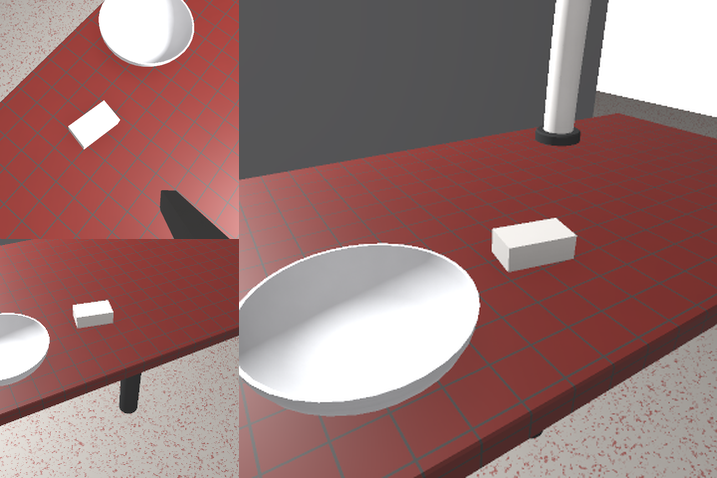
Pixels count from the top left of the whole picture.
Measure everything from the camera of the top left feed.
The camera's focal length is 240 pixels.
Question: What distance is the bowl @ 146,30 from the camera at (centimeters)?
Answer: about 50.9 centimeters

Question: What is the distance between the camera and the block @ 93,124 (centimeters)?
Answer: about 41.1 centimeters

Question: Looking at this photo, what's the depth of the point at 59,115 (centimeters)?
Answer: about 43.5 centimeters

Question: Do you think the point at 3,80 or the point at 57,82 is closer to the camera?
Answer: the point at 57,82

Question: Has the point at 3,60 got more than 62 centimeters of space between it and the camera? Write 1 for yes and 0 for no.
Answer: 1

